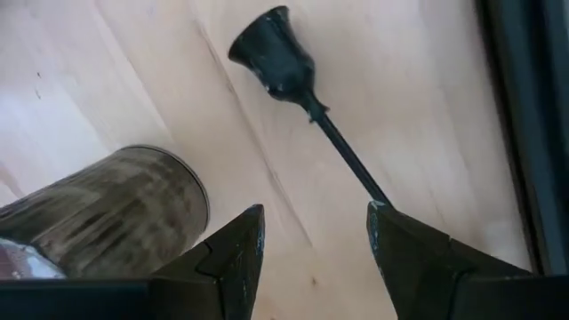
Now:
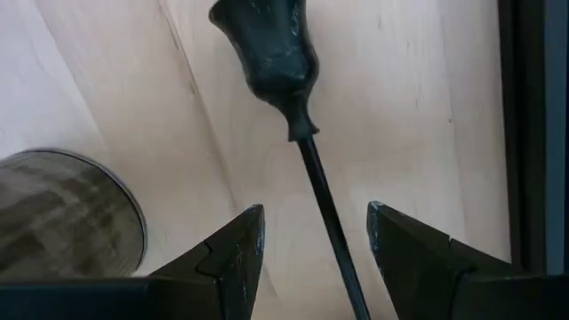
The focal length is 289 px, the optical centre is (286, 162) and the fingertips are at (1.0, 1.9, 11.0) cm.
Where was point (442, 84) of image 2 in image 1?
[426, 60]
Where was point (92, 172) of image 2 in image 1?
[166, 158]
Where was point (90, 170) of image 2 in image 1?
[165, 157]
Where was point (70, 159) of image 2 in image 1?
[152, 150]
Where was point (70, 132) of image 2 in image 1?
[147, 130]
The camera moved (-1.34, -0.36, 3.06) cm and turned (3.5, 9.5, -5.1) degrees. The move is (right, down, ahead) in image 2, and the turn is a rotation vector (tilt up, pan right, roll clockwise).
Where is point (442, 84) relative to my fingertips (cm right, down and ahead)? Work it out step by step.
In image 1: (426, 60)
Lens distortion: small
Corrected for the turn = (426, 60) rotated by (-3.5, -9.5, 5.1) degrees = (376, 95)
Parallax in x = 376 - 442 = -66 px
Pixels from centre = 376 - 286 = 90 px
Depth = (focal length * move right - pixels from centre * move ahead) / parallax = (289 * (-1.34) - 90 * 3.06) / (-66) = (-387.26 - 275.4) / (-66) = -662.66 / (-66) = 10.0 cm
Right of the camera = (x - centre x) * depth / focal length = (442 - 286) * 10.0 / 289 = 5.4 cm
Down from the camera = (y - centre y) * depth / focal length = (84 - 162) * 10.0 / 289 = -2.7 cm
From the fingertips = (right, down, depth) - fingertips = (5.4, -2.7, 10.0) - (1.0, 1.9, 11.0) = (4.4, -4.6, -1.0) cm
Between the fingers? no
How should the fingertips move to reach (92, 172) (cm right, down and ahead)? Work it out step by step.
In image 1: (166, 158)
Lens distortion: small, but the parallax is too slight for a reliable depth
Depth: about 11.0 cm
Right of the camera = (x - centre x) * depth / focal length = (92 - 286) * 11.0 / 289 = -7.4 cm
Down from the camera = (y - centre y) * depth / focal length = (172 - 162) * 11.0 / 289 = 0.4 cm
From the fingertips = (right, down, depth) - fingertips = (-7.4, 0.4, 11.0) - (1.0, 1.9, 11.0) = (-8.4, -1.5, 0.0) cm
Between the fingers? no
